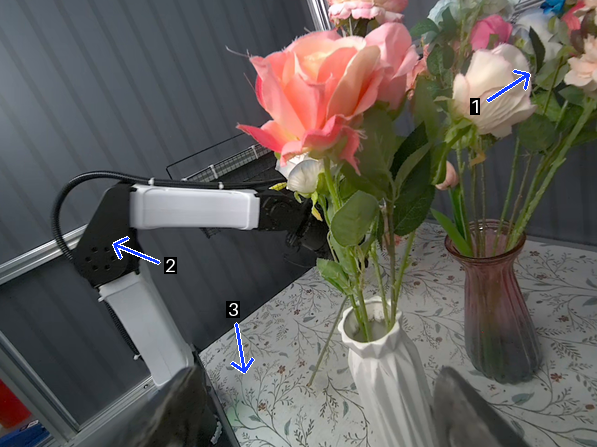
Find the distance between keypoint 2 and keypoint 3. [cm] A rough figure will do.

41 centimeters

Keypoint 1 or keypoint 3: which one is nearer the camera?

Keypoint 1

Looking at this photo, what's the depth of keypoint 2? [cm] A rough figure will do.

43 centimeters

